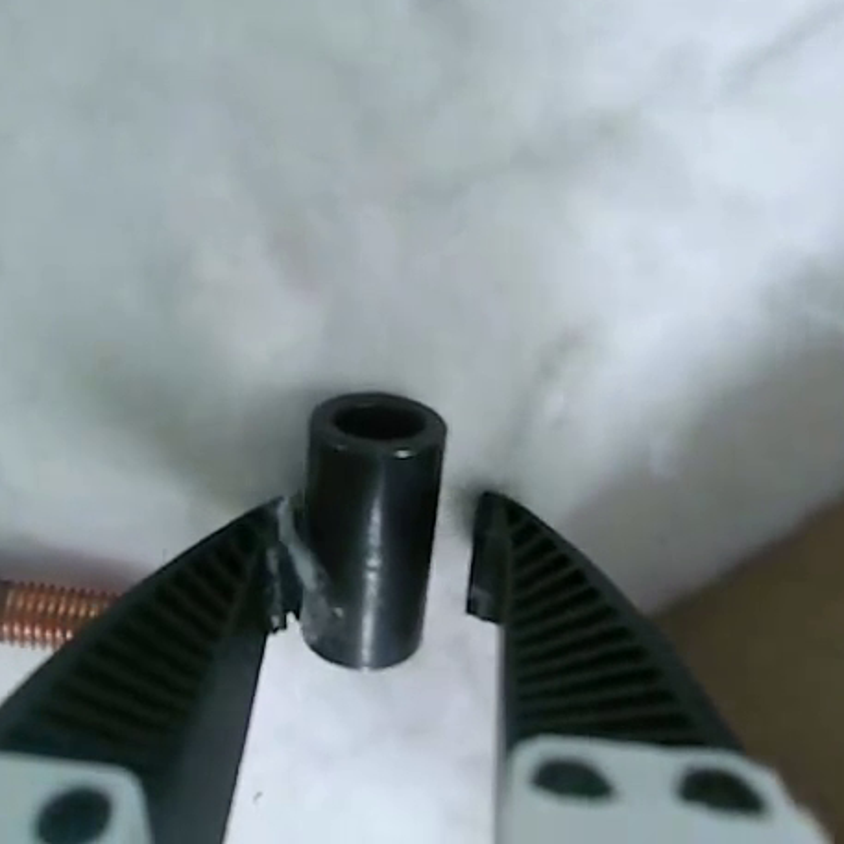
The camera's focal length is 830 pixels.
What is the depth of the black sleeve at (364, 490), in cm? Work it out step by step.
Physical size ≈ 4.4 cm
Edges: (342, 665), (377, 393)
Apparent size = √((377 − 342)² + (665 − 393)²) = 274 px
Distance = focal length × physical size / apparent size = 830 × 4.4 / 274 = 13.3 cm
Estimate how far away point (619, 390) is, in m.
0.14
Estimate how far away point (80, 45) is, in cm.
11.8
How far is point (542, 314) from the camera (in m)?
0.14
